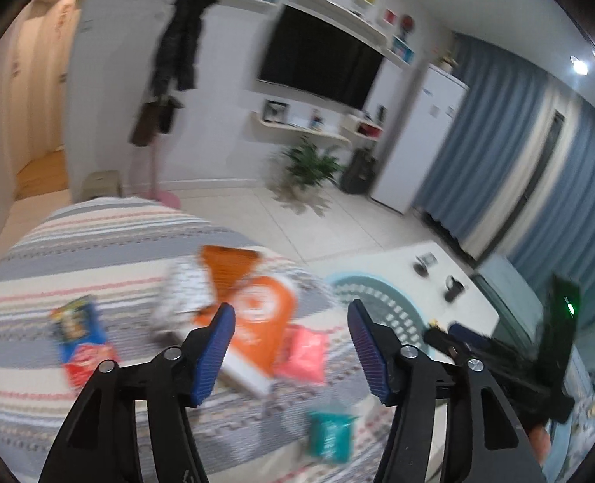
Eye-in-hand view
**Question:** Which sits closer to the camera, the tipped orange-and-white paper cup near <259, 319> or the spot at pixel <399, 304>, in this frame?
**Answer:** the tipped orange-and-white paper cup near <259, 319>

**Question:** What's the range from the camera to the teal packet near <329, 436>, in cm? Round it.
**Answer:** about 16 centimetres

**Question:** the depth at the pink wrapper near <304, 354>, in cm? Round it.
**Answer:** about 21 centimetres

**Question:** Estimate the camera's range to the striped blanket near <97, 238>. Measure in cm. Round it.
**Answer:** about 24 centimetres

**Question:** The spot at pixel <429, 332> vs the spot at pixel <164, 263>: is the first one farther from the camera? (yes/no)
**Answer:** no

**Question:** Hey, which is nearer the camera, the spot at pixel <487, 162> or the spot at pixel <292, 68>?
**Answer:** the spot at pixel <292, 68>

